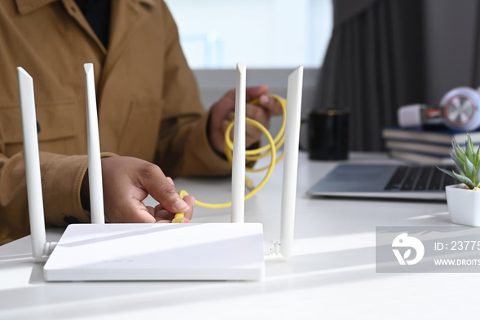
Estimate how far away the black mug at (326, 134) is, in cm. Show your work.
Edges: (328, 109), (328, 160)
Physical size ≈ 12.0 cm
Size in the image = 160 − 109 = 51 px
Focal length ≈ 560 px
Distance = focal length × physical size / size in the image = 560 × 12.0 / 51 = 131.8 cm
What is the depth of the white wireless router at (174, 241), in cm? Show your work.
Edges: (25, 171), (296, 171)
Physical size ≈ 22.0 cm
Size in the image = 296 − 25 = 271 px
Distance = focal length × physical size / size in the image = 560 × 22.0 / 271 = 45.5 cm
